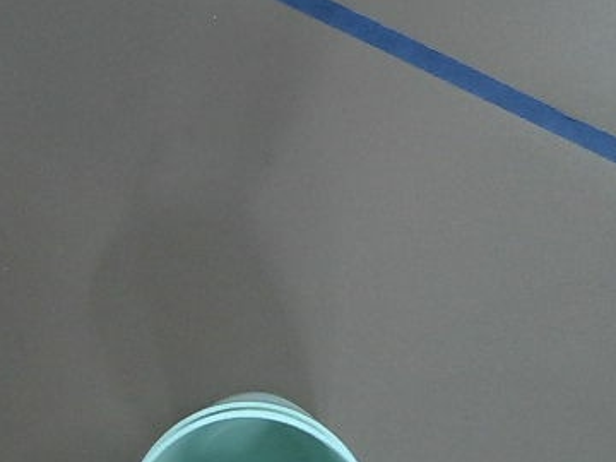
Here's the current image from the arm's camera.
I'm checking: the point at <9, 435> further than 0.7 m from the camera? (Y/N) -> N
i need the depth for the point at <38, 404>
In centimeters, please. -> It's about 32.1 cm away.
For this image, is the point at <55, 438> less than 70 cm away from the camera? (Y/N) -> Y
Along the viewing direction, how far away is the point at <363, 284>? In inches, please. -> 12.8 in from the camera.
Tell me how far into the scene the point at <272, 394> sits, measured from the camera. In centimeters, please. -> The camera is 32.4 cm from the point at <272, 394>.
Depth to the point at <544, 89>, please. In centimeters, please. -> I'd estimate 33.1 cm.
